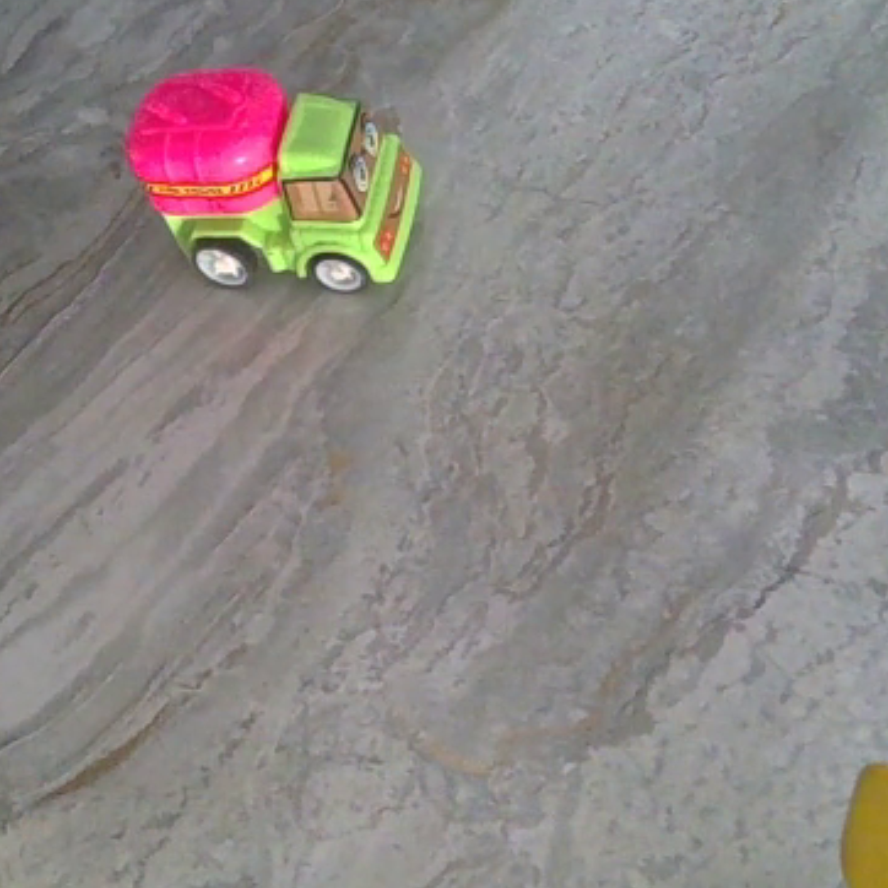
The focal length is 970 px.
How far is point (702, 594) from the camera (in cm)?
15.1
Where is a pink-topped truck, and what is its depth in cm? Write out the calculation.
Location: (263, 182)
Endpoints: (134, 171), (418, 188)
Apparent size = √((418 - 134)² + (188 - 171)²) = 285 px
True size ≈ 5.4 cm
Distance from the camera = focal length · true size / apparent size = 970 · 5.4 / 285 = 18.4 cm
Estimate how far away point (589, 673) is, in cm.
14.7
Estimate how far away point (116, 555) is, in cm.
16.8
